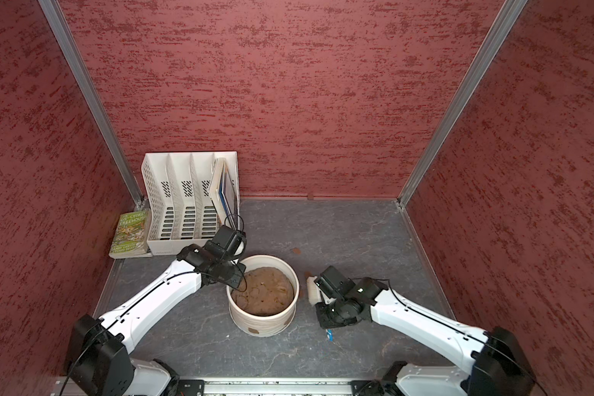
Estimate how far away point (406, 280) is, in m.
0.988
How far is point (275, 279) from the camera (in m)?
0.851
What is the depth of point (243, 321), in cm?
76.0
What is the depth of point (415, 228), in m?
1.196
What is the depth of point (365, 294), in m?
0.579
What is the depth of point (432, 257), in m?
1.074
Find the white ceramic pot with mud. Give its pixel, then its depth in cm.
(263, 303), 80.8 cm
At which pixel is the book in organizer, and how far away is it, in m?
(223, 192), 0.910 m
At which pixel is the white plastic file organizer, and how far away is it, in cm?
(180, 211), 117.6 cm
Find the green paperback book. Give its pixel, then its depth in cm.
(131, 239), 104.4 cm
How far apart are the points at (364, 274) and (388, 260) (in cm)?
11.9
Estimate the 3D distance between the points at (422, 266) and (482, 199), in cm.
31.3
